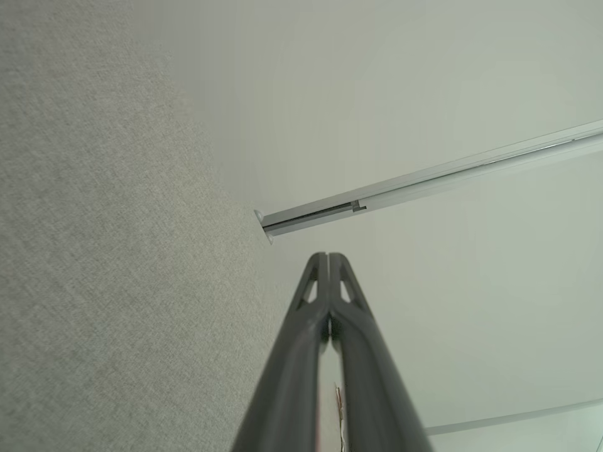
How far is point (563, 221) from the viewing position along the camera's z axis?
73.0 centimetres

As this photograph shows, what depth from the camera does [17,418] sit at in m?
0.13

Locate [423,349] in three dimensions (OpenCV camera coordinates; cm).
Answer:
(40.8, 41.5, 97.7)

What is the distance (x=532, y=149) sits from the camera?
0.66 m

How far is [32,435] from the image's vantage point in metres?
0.13

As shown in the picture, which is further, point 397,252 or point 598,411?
point 598,411

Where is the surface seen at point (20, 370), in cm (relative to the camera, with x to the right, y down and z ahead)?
(-12.1, 6.2, 13.6)

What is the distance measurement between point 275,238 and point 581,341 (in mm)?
1062

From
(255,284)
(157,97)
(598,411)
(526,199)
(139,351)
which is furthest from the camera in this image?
(598,411)

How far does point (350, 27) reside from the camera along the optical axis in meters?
0.61

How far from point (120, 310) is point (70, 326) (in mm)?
30

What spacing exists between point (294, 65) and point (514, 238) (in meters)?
0.70

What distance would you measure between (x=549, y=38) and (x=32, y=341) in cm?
86.8

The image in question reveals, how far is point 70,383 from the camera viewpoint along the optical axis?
0.15m

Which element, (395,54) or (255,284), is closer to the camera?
(255,284)

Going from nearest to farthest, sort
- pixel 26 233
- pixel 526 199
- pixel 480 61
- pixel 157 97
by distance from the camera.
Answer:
pixel 26 233 → pixel 157 97 → pixel 480 61 → pixel 526 199

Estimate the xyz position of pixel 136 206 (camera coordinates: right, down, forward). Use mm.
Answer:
(-114, -13, 226)

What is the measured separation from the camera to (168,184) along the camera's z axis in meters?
0.27

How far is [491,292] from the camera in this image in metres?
0.85

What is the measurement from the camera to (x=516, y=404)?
3.465 ft

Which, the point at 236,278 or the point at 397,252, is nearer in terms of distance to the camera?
the point at 236,278

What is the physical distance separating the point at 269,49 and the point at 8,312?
0.65 metres

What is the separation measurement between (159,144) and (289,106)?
470 millimetres
